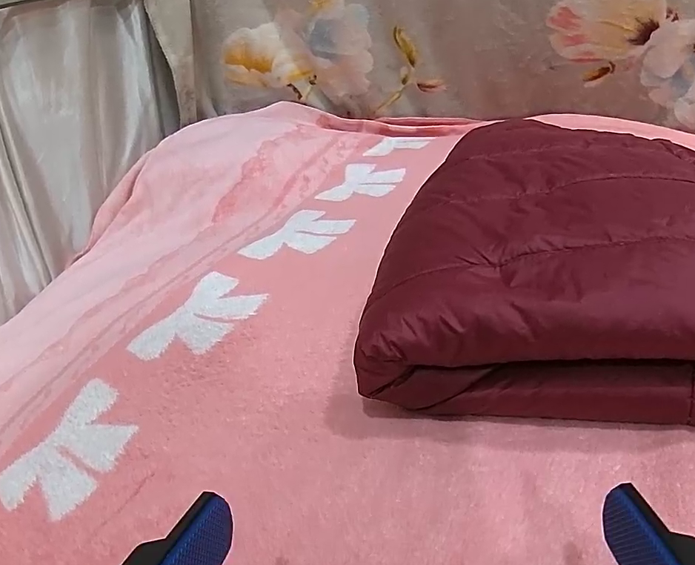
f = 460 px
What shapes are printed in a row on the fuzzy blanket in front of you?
A row of white, bow-like shapes is printed on it.
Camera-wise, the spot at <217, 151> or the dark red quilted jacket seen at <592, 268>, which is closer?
The dark red quilted jacket seen at <592, 268>
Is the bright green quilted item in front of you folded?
The quilted item is folded, but it is dark red rather than bright green.
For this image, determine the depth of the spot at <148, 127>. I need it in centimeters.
Around 74.3 centimetres
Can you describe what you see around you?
I see a soft pink blanket spread over a surface, with a folded dark red quilted item lying on it towards the right. Behind it is a greyish fabric with large flowers, and pale draped fabric hangs on the left. The blue and black tips of my gripper show at the bottom.
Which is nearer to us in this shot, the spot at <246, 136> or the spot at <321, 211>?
The spot at <321, 211>
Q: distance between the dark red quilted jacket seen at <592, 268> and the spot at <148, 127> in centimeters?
Around 79.2 centimetres
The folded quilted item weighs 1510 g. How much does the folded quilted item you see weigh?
The folded quilted item weighs 1510 g.
